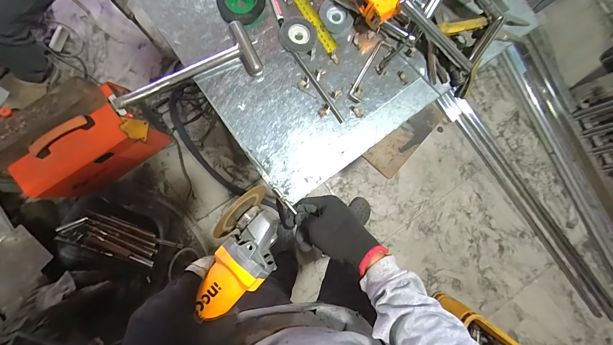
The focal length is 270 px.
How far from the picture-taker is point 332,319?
1.421 feet

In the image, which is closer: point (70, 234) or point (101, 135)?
point (101, 135)

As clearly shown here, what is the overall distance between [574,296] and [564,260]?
0.646 feet

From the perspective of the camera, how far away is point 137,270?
116.2 centimetres

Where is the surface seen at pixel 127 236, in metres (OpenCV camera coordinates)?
(-0.728, 0.262, 1.115)

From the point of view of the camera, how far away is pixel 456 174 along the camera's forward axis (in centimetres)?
143.3

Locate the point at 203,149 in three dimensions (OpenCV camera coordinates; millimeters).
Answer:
(-503, -113, 1339)

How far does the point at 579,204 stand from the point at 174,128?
212.1cm

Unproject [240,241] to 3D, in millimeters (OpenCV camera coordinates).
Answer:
(-86, 90, 358)

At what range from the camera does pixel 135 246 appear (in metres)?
1.109

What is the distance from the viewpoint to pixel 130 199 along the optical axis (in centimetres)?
129.9

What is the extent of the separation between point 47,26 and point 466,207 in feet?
7.497

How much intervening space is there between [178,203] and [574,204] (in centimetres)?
207.3

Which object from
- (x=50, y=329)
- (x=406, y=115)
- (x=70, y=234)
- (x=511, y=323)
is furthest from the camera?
(x=511, y=323)

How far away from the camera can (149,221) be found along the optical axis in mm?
1116

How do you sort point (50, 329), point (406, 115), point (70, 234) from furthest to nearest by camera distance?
point (70, 234), point (50, 329), point (406, 115)

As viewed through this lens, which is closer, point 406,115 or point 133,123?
point 406,115

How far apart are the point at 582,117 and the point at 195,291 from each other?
1974 mm

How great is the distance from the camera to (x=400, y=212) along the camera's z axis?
4.599 ft

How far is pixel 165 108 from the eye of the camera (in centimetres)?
130.4

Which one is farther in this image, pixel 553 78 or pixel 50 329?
pixel 553 78

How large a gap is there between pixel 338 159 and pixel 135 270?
43.97 inches

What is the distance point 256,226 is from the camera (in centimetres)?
36.3
